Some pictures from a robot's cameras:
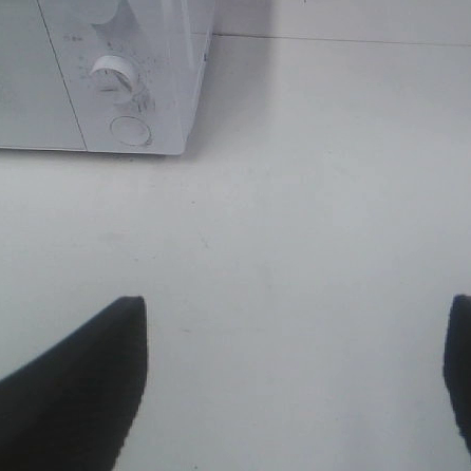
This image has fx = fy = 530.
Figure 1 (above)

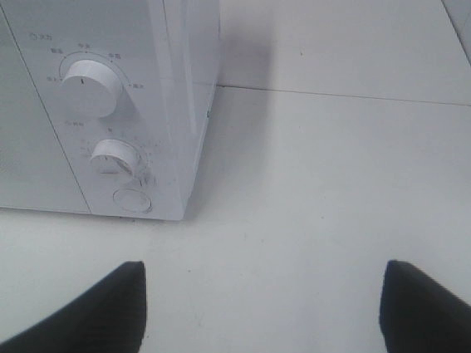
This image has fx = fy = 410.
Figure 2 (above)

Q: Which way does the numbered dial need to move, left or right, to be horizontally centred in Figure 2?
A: right
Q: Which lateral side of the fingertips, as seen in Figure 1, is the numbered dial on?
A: left
